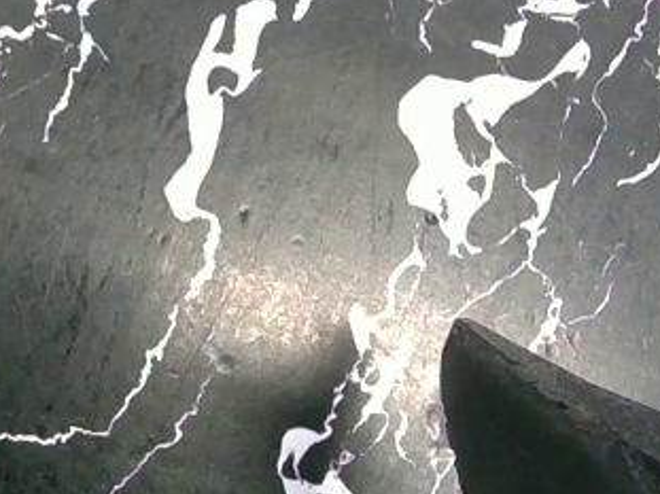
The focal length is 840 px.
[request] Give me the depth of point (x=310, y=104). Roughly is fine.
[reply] 7 inches.
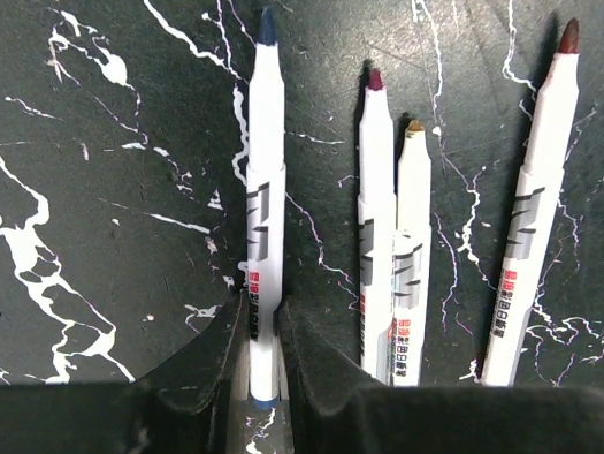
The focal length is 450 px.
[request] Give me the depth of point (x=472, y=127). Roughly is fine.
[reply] 5 inches.
